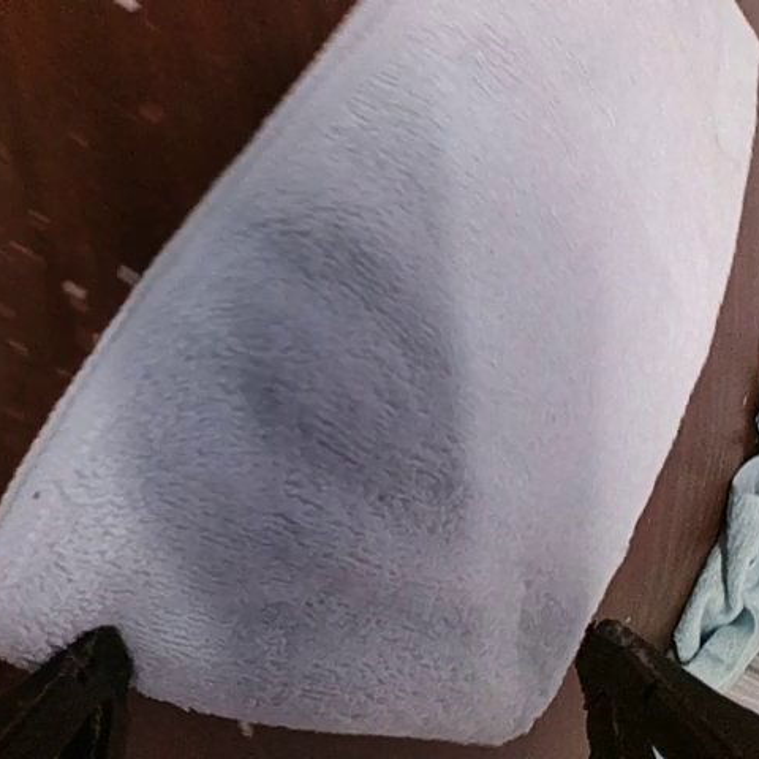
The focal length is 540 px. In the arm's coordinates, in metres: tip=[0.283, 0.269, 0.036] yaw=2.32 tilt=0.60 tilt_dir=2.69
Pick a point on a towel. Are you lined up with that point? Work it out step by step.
Towel: pixel (343, 470)
Spot straight below the gripper: (297, 603)
Error right in the image ≈ 0.012 m
Error up in the image ≈ 0.030 m
Image right, in the arm's axes = (cos(yaw), sin(yaw)) = (cos(2.32), sin(2.32)) = (-0.681, 0.732)
Image up, in the arm's axes = (-sin(yaw), cos(yaw)) = (-0.732, -0.681)
Move = error right · image right + error up · image up = 0.012 · (-0.681, 0.732) + 0.030 · (-0.732, -0.681) = (-0.030, -0.012) m
Goal = tip + move = (0.283, 0.269) + (-0.030, -0.012) = (0.253, 0.257) m
Distance to move = √((-0.030)² + (-0.012)²) = 0.032 m
Lined up (within 0.02 m)? 0.032 ≥ 0.02, so no
